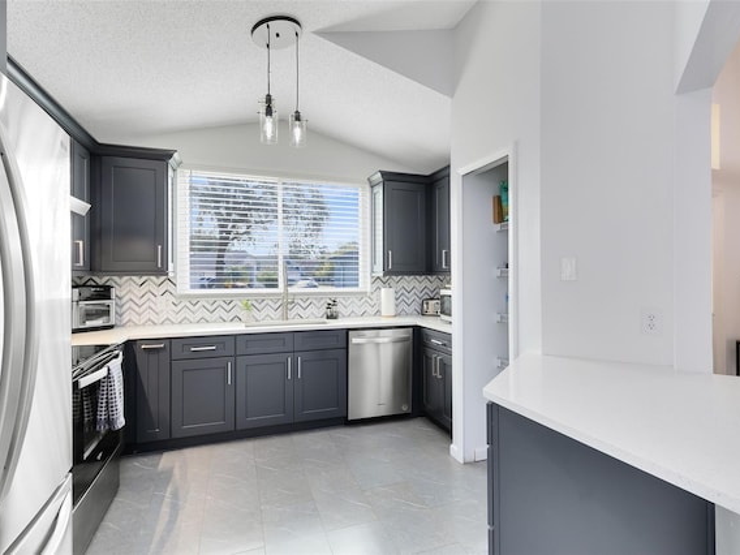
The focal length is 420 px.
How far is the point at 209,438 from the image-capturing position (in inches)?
135

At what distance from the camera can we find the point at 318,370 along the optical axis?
147 inches

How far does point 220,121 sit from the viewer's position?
154 inches

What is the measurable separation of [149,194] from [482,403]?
3125mm

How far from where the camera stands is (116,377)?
2.61m

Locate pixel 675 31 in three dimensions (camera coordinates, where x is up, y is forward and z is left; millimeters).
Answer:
(1046, 1793, -1302)

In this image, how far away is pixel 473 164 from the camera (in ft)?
9.44

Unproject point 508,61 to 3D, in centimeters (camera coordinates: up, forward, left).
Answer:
(128, 250, -82)

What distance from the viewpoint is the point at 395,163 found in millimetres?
4651

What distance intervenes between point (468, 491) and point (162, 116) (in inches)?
142

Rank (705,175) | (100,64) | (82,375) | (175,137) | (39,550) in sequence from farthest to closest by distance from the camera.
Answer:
(175,137)
(100,64)
(82,375)
(705,175)
(39,550)

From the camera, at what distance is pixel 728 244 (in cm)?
318

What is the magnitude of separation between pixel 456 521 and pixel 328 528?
2.28 feet

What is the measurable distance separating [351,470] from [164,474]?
1.27 m

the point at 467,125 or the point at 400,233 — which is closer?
the point at 467,125

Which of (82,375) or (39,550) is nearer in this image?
(39,550)

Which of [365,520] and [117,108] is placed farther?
[117,108]

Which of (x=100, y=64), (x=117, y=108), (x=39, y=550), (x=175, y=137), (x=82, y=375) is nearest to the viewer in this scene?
(x=39, y=550)

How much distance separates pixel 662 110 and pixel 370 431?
10.0ft

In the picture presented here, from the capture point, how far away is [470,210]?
3058 millimetres

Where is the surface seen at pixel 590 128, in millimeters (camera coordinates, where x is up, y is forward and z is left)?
(738, 2082, -1092)

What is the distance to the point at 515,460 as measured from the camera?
151 centimetres

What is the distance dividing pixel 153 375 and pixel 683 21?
373 cm
